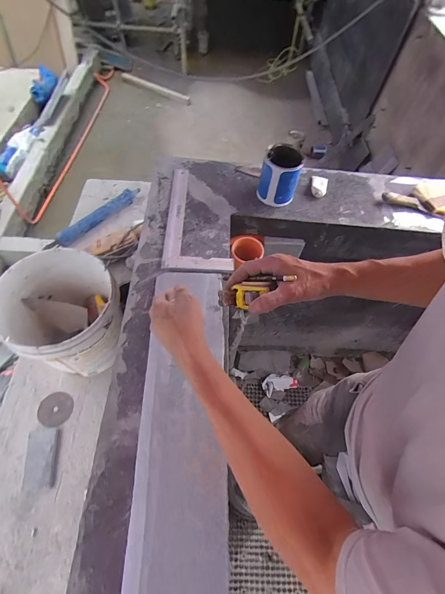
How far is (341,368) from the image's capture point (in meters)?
1.83

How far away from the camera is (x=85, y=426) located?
90.4 cm

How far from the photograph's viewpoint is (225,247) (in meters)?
0.75

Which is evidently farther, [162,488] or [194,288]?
[194,288]

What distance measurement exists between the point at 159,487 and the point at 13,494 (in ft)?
2.11

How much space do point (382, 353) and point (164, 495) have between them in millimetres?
1730

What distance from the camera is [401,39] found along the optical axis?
6.584ft

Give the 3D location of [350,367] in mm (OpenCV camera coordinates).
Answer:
(790, 432, 1845)

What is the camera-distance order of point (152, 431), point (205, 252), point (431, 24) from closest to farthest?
point (152, 431) < point (205, 252) < point (431, 24)

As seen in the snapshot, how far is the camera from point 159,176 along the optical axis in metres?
0.87

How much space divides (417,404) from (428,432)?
26mm

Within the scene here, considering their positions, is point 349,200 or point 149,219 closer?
point 149,219

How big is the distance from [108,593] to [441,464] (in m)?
0.48

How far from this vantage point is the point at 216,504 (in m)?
0.46

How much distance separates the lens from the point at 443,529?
170mm

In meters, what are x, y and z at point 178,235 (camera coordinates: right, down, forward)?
(-0.111, -0.156, 0.753)

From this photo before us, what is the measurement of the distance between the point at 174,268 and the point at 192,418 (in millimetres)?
329

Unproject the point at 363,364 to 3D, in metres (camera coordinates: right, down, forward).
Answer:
(0.875, 0.420, 1.853)

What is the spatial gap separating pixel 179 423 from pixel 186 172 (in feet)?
2.28

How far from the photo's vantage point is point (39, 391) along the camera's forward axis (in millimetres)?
948

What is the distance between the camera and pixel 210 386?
33.7 cm

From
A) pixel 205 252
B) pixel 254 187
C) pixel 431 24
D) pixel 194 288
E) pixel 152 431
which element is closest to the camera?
pixel 152 431
